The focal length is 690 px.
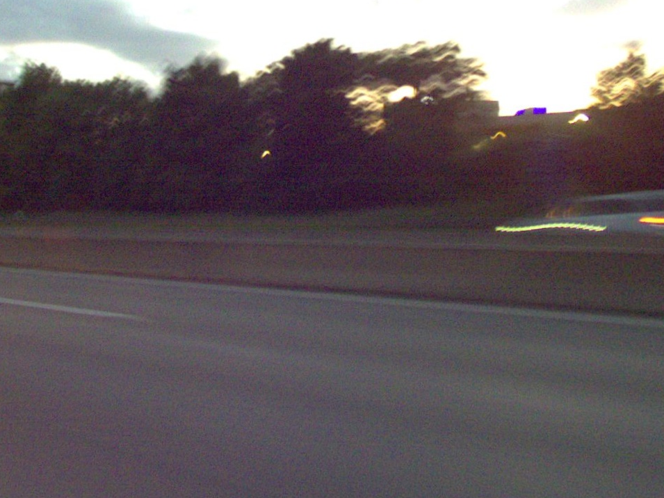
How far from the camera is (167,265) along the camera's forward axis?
14870 mm

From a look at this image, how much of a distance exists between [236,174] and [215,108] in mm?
4753

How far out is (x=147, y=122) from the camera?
6046cm

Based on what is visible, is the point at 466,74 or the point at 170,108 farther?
the point at 170,108

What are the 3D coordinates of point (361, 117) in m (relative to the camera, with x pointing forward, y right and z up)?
(42.90, 1.72, 7.86)

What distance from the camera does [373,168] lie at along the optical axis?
139 feet

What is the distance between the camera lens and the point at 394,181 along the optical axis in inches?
1653

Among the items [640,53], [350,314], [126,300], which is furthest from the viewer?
[640,53]

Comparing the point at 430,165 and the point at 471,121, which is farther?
the point at 430,165

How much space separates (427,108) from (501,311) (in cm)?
3027

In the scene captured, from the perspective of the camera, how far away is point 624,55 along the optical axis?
5818 cm

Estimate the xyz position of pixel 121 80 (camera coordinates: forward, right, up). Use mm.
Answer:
(59791, -18915, 14675)

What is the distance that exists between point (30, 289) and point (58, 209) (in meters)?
51.6

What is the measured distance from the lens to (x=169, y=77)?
5047 cm

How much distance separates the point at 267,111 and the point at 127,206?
16630 millimetres

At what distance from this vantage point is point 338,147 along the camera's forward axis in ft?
140

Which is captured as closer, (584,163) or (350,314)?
(350,314)

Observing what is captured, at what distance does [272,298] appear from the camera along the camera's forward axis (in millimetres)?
11637

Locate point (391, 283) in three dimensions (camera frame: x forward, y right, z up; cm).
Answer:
(1190, 96, -55)

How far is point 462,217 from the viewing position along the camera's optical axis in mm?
35510

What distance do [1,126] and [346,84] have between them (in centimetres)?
3865

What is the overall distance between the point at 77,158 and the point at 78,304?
5036 centimetres

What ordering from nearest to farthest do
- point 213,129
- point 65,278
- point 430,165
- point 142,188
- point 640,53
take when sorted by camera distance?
point 65,278, point 430,165, point 213,129, point 142,188, point 640,53
